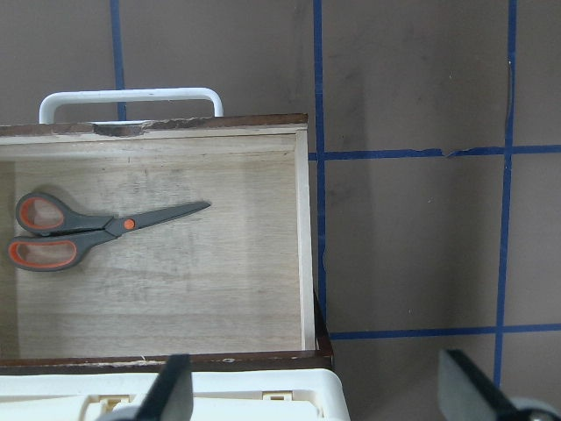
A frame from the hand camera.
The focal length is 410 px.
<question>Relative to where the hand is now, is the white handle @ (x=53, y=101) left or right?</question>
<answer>left</answer>
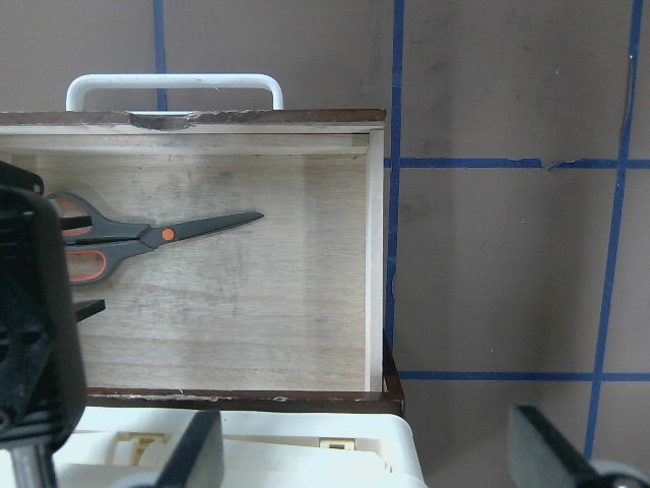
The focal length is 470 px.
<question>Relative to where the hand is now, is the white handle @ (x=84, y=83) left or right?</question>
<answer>left</answer>
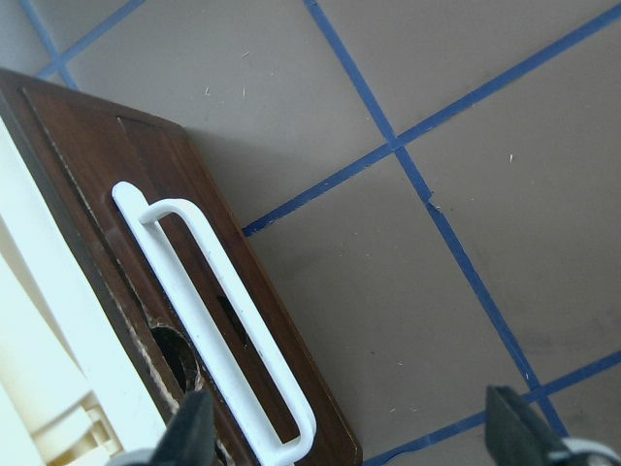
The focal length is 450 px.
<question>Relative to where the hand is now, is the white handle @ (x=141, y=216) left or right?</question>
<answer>left</answer>
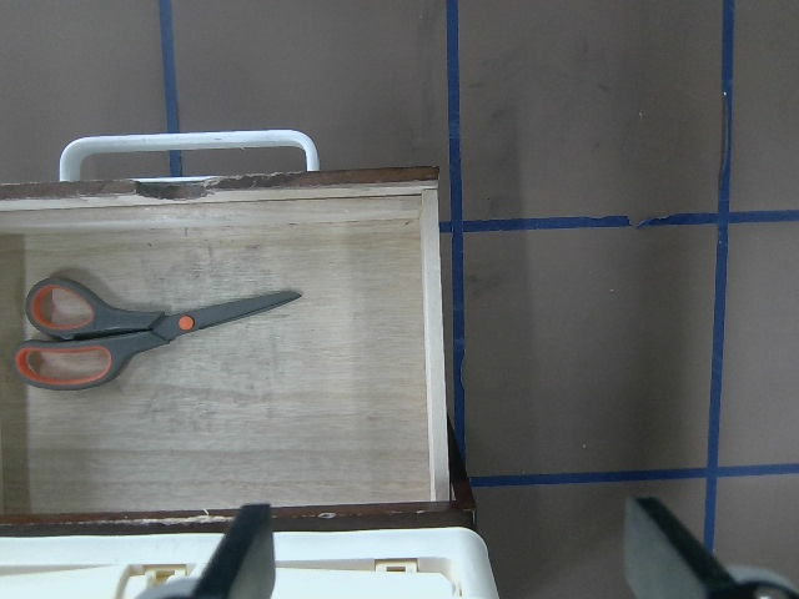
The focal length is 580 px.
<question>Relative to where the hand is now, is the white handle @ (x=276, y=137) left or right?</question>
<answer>left</answer>
